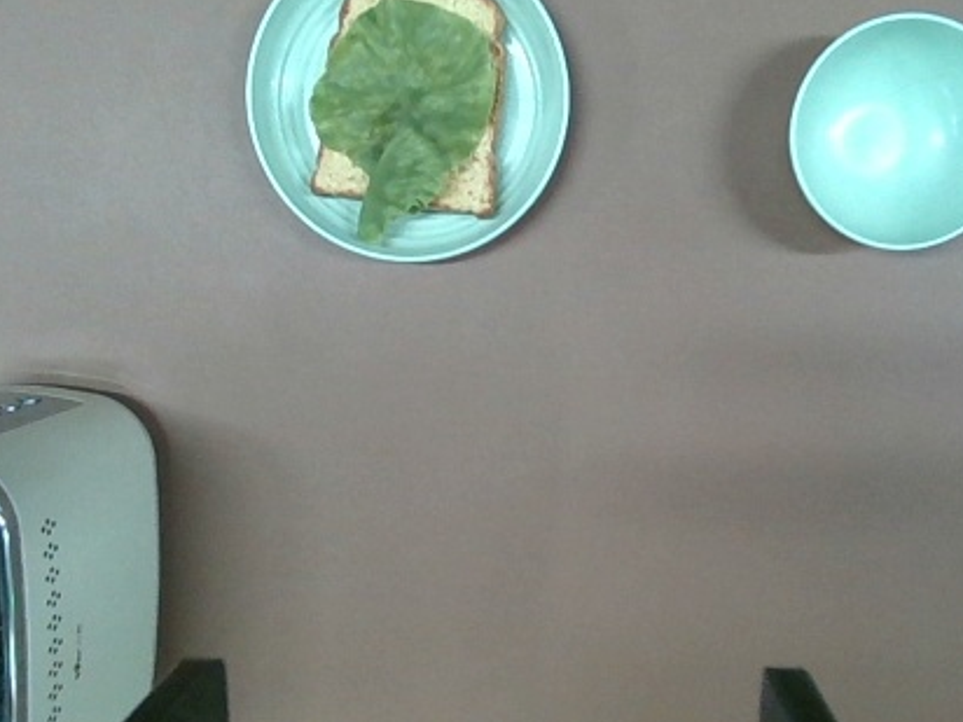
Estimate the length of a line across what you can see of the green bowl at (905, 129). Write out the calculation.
Physical size ≈ 13.5 cm
Opposite edges: (905, 15), (905, 248)
Size in the image = 248 - 15 = 233 px
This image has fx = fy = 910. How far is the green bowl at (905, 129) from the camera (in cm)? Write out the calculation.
Depth = focal length · physical size / size in the image = 910 · 13.5 / 233 = 52.7 cm
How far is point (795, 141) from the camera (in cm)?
52.7
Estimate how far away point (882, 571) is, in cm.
61.4
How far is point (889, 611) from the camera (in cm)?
61.8
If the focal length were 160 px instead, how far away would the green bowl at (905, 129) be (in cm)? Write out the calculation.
Depth = focal length · physical size / size in the image = 160 · 13.5 / 233 = 9.3 cm
